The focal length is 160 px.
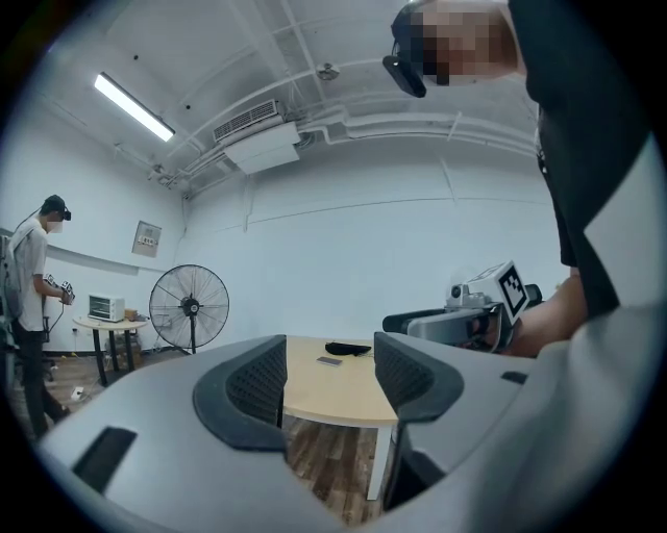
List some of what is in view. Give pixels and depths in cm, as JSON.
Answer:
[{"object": "standing fan", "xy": [189, 308], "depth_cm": 112.7}]

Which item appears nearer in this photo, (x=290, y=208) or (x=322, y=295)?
(x=322, y=295)

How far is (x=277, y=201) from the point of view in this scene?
6.623 ft

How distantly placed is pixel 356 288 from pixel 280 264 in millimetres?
922

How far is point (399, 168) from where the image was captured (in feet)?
5.59

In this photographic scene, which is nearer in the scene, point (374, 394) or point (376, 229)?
point (374, 394)

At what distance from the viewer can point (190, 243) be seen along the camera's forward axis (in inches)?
93.66

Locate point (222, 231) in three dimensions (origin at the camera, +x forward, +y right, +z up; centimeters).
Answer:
(218.1, -171.4, 49.1)

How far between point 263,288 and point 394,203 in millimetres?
1835

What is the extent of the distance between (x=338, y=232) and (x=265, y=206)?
3.780 ft

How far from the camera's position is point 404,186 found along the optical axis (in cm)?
164.9

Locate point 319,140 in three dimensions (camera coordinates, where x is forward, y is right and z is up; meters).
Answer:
(1.999, -0.172, 1.836)

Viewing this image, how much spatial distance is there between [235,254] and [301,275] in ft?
3.61

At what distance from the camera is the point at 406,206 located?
1603mm

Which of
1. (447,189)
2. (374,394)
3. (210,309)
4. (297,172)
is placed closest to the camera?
(374,394)

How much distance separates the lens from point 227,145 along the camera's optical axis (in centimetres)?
150.5

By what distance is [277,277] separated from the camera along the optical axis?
179.4cm

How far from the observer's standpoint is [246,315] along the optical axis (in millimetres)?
1794
